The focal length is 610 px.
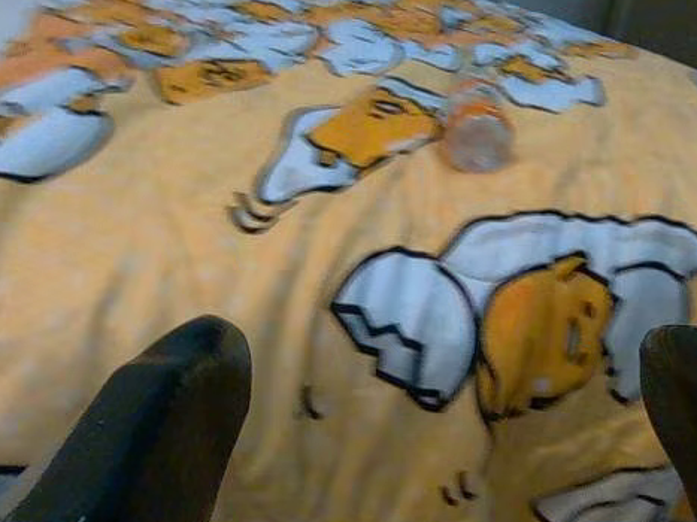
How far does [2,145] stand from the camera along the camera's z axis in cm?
47.1

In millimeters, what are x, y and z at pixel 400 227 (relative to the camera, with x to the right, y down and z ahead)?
(38, -23, 429)

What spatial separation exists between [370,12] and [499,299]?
694 mm

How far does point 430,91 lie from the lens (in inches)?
24.18

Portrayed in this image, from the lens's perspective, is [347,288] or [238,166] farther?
[238,166]

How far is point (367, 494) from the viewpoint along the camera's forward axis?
0.403 m

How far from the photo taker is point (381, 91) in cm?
57.9

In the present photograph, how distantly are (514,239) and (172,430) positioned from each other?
0.390m

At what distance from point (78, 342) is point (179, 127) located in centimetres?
23.7

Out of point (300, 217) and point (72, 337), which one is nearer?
point (72, 337)

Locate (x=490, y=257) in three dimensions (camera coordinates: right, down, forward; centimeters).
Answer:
(10.1, -0.2, 42.6)

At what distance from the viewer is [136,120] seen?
527 mm

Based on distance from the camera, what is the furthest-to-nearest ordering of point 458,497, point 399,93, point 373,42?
point 373,42, point 399,93, point 458,497

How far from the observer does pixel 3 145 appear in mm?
471

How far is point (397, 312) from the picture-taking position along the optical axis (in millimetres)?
394

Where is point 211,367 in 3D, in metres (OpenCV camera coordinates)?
(-0.019, 0.015, 0.086)

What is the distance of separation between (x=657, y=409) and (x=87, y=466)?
0.085m

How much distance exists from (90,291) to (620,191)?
39.6 centimetres

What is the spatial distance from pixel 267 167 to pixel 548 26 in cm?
64.0

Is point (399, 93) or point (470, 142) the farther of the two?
point (399, 93)

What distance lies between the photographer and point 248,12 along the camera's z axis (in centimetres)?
92.6

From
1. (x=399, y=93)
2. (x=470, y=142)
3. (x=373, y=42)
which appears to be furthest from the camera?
(x=373, y=42)

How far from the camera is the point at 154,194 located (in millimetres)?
426
